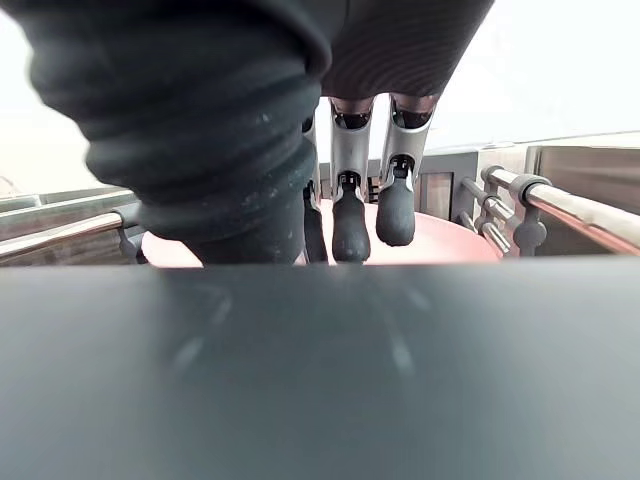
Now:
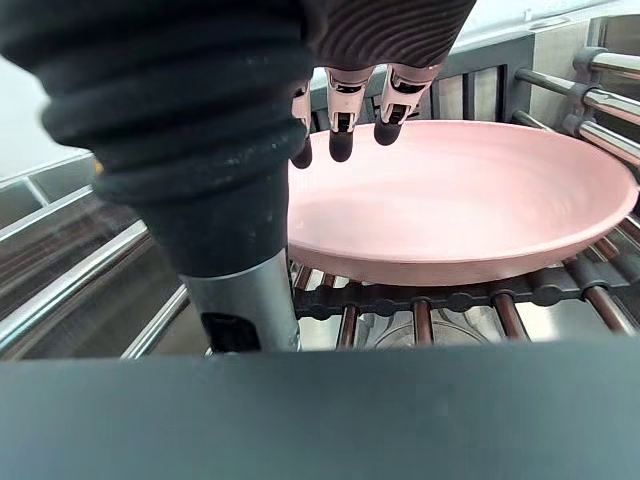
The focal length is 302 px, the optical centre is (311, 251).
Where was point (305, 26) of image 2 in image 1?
on the gripper
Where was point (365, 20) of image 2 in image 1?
on the gripper
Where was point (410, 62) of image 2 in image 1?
on the gripper
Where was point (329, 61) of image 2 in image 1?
on the gripper
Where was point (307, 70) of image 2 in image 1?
on the gripper
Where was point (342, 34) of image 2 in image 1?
on the gripper
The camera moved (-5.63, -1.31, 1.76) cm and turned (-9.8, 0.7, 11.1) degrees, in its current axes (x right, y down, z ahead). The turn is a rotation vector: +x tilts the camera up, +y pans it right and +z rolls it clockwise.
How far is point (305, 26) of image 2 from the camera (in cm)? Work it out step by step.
Same point in image 1: it moves with the camera, so can't triangulate
Depth by eye: about 5.1 cm
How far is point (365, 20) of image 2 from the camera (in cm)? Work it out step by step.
Same point in image 1: it moves with the camera, so can't triangulate
Depth by eye: about 5.8 cm
